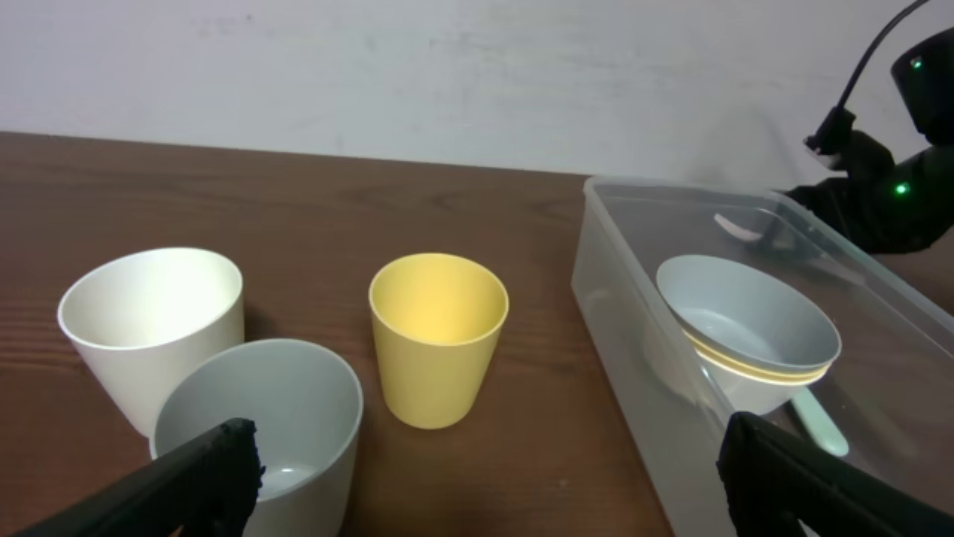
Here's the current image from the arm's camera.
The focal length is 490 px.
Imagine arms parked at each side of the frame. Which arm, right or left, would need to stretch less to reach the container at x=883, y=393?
right
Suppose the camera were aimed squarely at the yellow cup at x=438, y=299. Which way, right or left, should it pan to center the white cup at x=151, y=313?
left
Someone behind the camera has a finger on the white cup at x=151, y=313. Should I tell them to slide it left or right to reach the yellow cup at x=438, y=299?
right
